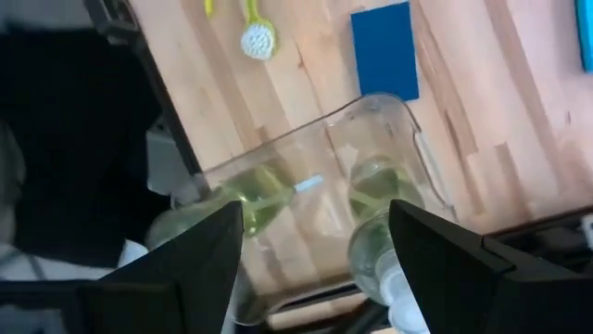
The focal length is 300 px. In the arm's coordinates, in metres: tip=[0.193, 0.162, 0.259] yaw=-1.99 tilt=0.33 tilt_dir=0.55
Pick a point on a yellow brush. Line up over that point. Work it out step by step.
Yellow brush: pixel (258, 38)
Where the gripper would land: (364, 142)
Error right in the picture ≈ -0.119 m
Error up in the picture ≈ 0.119 m
Picture right, in the arm's axes = (cos(yaw), sin(yaw)) = (cos(-1.99), sin(-1.99)) = (-0.407, -0.913)
Picture up, in the arm's axes = (-sin(yaw), cos(yaw)) = (0.913, -0.407)
Move = error right × picture right + error up × picture up = -0.119 × (-0.407, -0.913) + 0.119 × (0.913, -0.407) = (0.157, 0.060) m
Goal = tip + move = (0.193, 0.162) + (0.157, 0.060) = (0.350, 0.222) m
Length of the move = √(0.157² + 0.060²) = 0.168 m
Lined up before moving (within 0.02 m)? 0.168 ≥ 0.02, so no
